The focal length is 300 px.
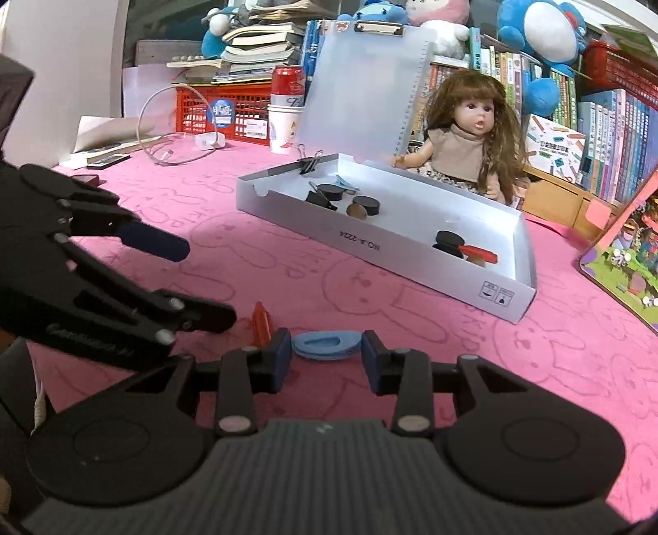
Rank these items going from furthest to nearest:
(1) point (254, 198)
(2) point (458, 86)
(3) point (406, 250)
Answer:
1. (2) point (458, 86)
2. (1) point (254, 198)
3. (3) point (406, 250)

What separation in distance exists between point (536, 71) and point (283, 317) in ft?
2.106

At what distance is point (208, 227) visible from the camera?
28.7 centimetres

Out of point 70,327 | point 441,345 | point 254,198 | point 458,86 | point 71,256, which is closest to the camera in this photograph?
point 70,327

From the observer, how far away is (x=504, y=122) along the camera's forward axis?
39.0 cm

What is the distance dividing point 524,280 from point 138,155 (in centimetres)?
67.3

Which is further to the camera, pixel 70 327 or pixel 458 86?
pixel 458 86

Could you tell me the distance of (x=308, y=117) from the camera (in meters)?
0.559

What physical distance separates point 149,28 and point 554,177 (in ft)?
3.389

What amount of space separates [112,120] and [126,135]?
2.89 inches

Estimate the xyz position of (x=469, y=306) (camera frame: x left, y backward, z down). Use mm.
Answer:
(-118, -229, 36)

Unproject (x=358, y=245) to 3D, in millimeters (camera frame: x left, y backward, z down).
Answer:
(-29, -263, -14)

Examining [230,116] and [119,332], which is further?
[230,116]

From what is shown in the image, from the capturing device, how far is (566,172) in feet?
1.361

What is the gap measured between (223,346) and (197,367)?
0.087 m

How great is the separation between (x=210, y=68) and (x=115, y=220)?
0.655 metres

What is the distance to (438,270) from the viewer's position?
0.767ft

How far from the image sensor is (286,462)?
1.79 inches

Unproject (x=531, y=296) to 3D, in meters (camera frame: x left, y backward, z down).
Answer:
(-0.160, -0.198, 0.026)

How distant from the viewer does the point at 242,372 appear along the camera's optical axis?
0.079 m

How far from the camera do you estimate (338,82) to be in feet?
1.719

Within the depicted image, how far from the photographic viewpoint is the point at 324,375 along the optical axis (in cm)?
15.9

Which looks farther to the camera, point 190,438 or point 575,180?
point 575,180
